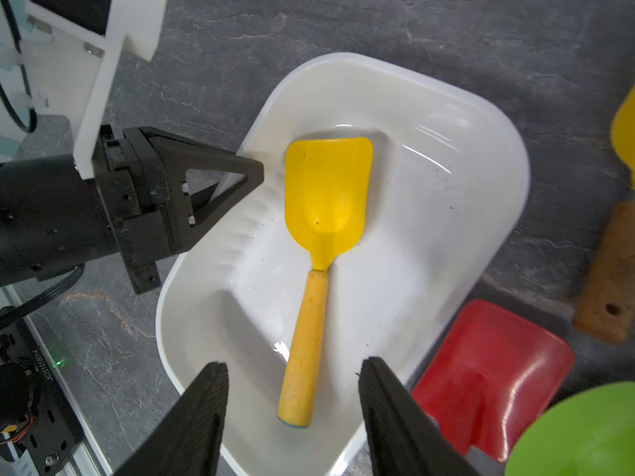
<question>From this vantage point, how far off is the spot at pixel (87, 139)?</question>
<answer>It's 115 mm away.</answer>
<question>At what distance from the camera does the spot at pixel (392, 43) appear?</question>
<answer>It's 239 mm away.</answer>
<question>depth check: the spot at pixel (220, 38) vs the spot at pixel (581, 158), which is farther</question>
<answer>It would be the spot at pixel (220, 38).</answer>
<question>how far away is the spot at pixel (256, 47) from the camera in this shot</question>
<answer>Around 272 mm.</answer>
